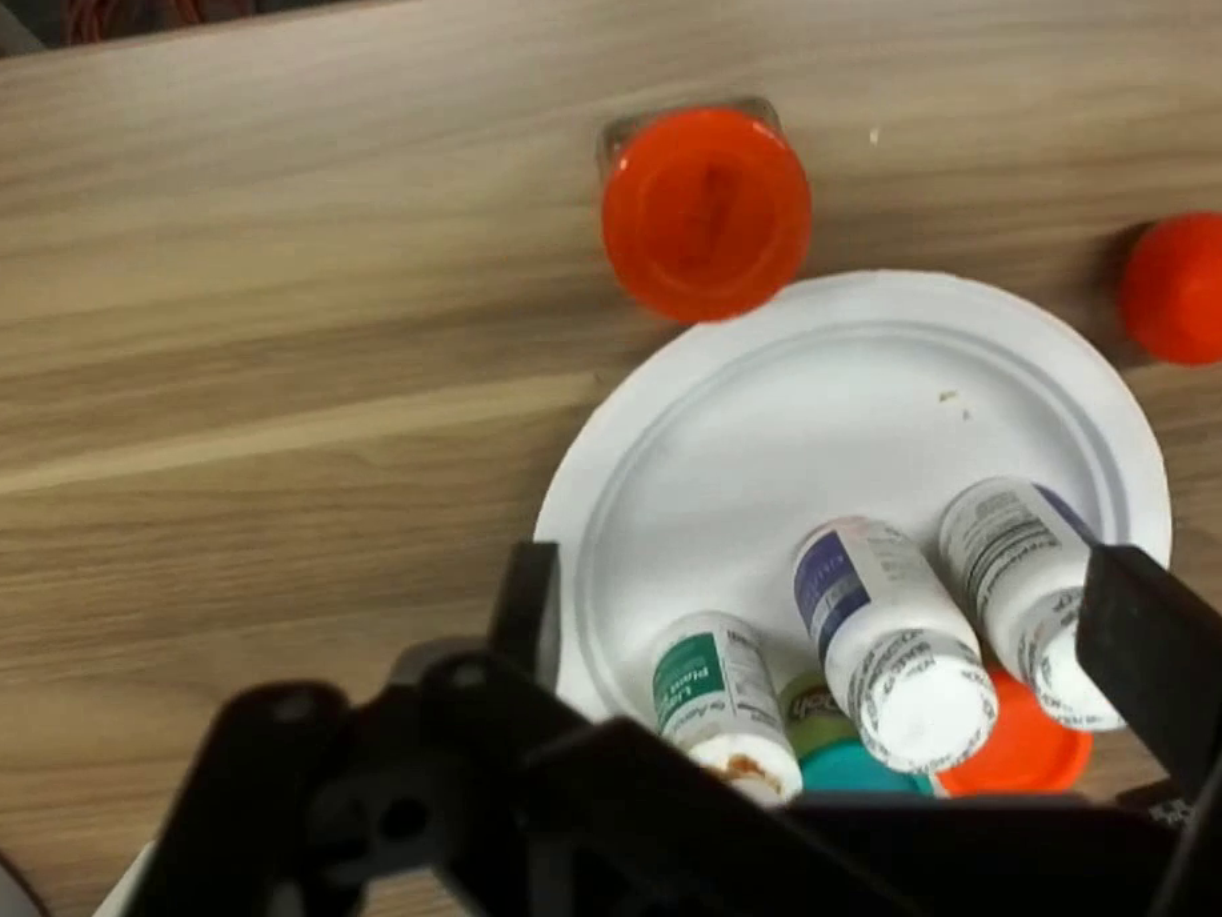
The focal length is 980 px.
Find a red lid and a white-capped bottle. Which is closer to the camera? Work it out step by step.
Red lid: pixel (709, 205), depth ≈ 19.9 cm
White-capped bottle: pixel (1012, 539), depth ≈ 30.4 cm
Compare the depths: 19.9 < 30.4
Closer: red lid
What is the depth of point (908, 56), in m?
0.291
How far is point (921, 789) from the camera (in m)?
0.316
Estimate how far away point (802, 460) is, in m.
0.333
